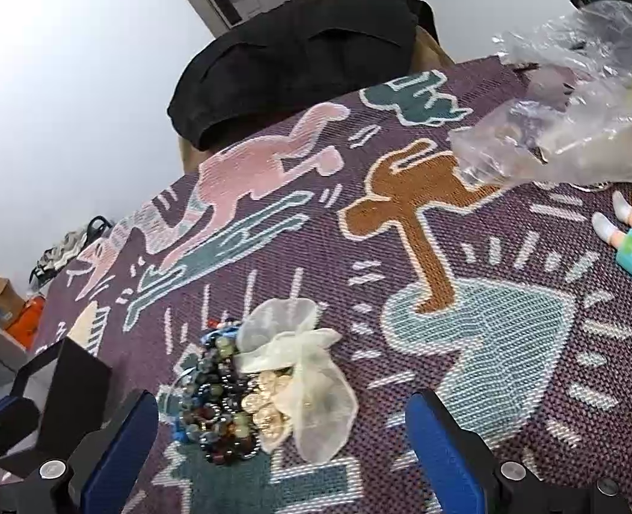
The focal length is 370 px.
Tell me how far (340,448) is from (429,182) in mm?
210

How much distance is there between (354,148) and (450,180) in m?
0.13

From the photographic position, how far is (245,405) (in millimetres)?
199

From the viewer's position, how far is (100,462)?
67 mm

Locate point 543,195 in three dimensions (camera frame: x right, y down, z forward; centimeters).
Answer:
(16.2, -4.7, 22.6)

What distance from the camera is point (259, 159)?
17.01 inches

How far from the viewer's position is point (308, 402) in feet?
0.58

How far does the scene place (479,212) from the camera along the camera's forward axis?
243 millimetres

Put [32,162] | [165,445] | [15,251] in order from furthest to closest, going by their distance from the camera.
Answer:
[15,251]
[32,162]
[165,445]

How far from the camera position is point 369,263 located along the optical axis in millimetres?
258

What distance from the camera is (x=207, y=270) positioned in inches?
13.56

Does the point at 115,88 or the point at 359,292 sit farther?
the point at 115,88

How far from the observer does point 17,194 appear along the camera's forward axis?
5.125ft

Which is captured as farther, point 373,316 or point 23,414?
point 373,316

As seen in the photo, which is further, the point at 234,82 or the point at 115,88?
the point at 115,88

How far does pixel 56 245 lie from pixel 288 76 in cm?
183.7

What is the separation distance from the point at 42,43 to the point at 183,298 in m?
1.73

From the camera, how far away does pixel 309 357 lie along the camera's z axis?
19.1 centimetres

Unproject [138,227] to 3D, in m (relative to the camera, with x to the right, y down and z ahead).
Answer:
(-0.250, -0.047, 0.485)

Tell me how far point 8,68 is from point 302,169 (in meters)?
1.83

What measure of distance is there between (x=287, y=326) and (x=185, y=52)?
157.2 centimetres

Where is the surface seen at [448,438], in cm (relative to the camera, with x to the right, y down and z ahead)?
(3.6, 4.6, 8.5)

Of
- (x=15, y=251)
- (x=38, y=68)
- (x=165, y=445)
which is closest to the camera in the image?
(x=165, y=445)
